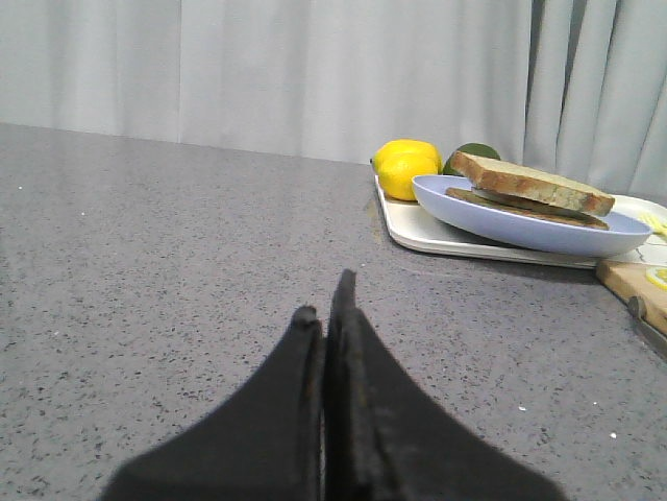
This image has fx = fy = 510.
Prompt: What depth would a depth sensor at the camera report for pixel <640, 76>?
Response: 75 cm

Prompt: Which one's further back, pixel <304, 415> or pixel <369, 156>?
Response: pixel <369, 156>

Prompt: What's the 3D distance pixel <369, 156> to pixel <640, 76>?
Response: 41 cm

